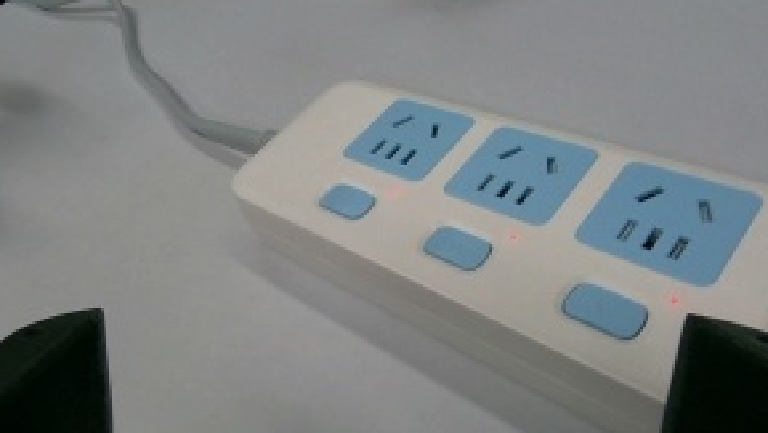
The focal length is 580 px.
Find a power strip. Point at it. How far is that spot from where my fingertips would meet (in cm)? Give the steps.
Where the fingertips would meet: pixel (371, 317), depth ≈ 11.2 cm
Power strip: pixel (543, 240), depth ≈ 15.5 cm
Forward = object depth − fingertip depth = 15.5 − 11.2 = 4.3 cm
Right of the fingertips ≈ 5.0 cm
Down from the fingertips ≈ -1.8 cm
Straight-line distance = √(forward² + right² + down²) = √(4.3² + 5.0² + (-1.8)²) = 6.8 cm
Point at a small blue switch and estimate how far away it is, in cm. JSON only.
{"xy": [599, 306], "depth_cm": 13.9}
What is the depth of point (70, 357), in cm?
8.1
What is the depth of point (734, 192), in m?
0.15
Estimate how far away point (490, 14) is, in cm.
28.0
